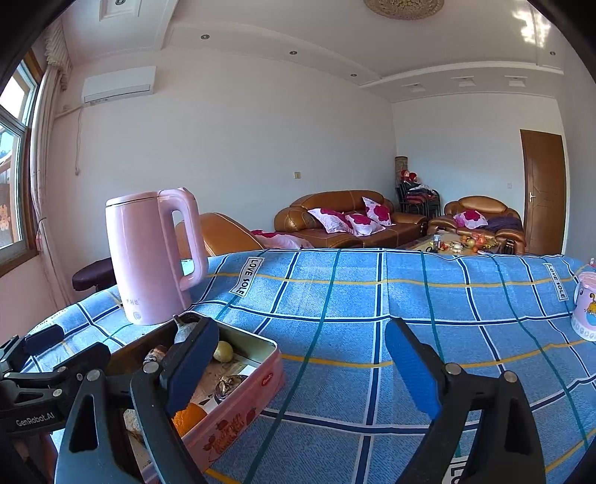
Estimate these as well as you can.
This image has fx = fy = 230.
Q1. what is distance of the spot at [183, 418] to the camera
Report lengths in mm.
A1. 122

Q2. how far is it the spot at [264, 238] to the spot at [183, 418]
Report lengths in mm.
A2. 1411

Q3. How far is the spot at [216, 157] from me, looking through this camera? Report lengths in mm.
A3. 2106

Q4. quick check: the spot at [298, 391] or the spot at [264, 238] closer to cam?
A4. spot at [298, 391]

Q5. Depth reading at the spot at [260, 196]? Report lengths in mm.
A5. 2504

Q6. Can you tell how far the spot at [201, 424] is from the camera? Report lengths in mm.
A6. 112

Q7. How far into the scene is the spot at [384, 432], counting from the camera? Report lengths in mm.
A7. 136

